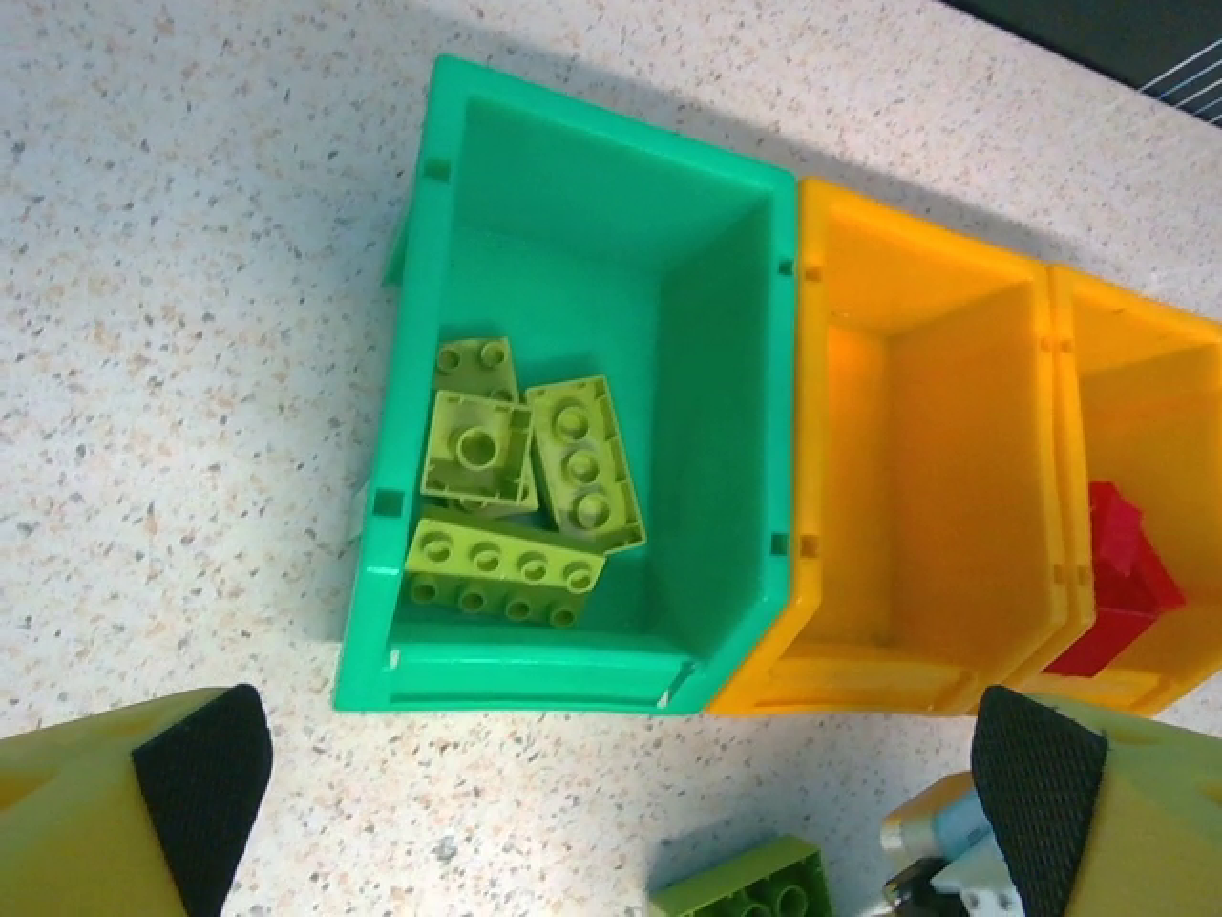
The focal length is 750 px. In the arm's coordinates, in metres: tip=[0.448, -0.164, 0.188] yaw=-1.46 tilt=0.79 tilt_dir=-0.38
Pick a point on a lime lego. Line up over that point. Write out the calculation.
Lime lego: pixel (743, 881)
Where the gripper would land: (427, 663)
Error right in the image ≈ 0.120 m
Error up in the image ≈ -0.079 m
Image right, in the arm's axes = (cos(yaw), sin(yaw)) = (cos(-1.46), sin(-1.46)) = (0.111, -0.994)
Image up, in the arm's axes = (-sin(yaw), cos(yaw)) = (0.994, 0.111)
Move = error right × image right + error up × image up = 0.120 × (0.111, -0.994) + (-0.079) × (0.994, 0.111) = (-0.065, -0.128) m
Goal = tip + move = (0.448, -0.164) + (-0.065, -0.128) = (0.383, -0.292) m
Length of the move = √((-0.065)² + (-0.128)²) = 0.144 m
Lined up to begin with (within 0.02 m)? 0.144 ≥ 0.02, so no
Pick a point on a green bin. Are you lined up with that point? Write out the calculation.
Green bin: pixel (734, 402)
Where the gripper would land: (427, 663)
Error right in the image ≈ 0.093 m
Error up in the image ≈ 0.082 m
Image right, in the arm's axes = (cos(yaw), sin(yaw)) = (cos(-1.46), sin(-1.46)) = (0.111, -0.994)
Image up, in the arm's axes = (-sin(yaw), cos(yaw)) = (0.994, 0.111)
Move = error right × image right + error up × image up = 0.093 × (0.111, -0.994) + 0.082 × (0.994, 0.111) = (0.092, -0.083) m
Goal = tip + move = (0.448, -0.164) + (0.092, -0.083) = (0.540, -0.247) m
Length of the move = √(0.092² + (-0.083)²) = 0.124 m
Lined up (within 0.02 m)? 0.124 ≥ 0.02, so no
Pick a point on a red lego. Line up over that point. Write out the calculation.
Red lego: pixel (1117, 575)
Where the gripper would land: (427, 663)
Error right in the image ≈ 0.286 m
Error up in the image ≈ 0.031 m
Image right, in the arm's axes = (cos(yaw), sin(yaw)) = (cos(-1.46), sin(-1.46)) = (0.111, -0.994)
Image up, in the arm's axes = (-sin(yaw), cos(yaw)) = (0.994, 0.111)
Move = error right × image right + error up × image up = 0.286 × (0.111, -0.994) + 0.031 × (0.994, 0.111) = (0.063, -0.281) m
Goal = tip + move = (0.448, -0.164) + (0.063, -0.281) = (0.511, -0.445) m
Length of the move = √(0.063² + (-0.281)²) = 0.288 m
Lined up to begin with (within 0.02 m)? 0.288 ≥ 0.02, so no
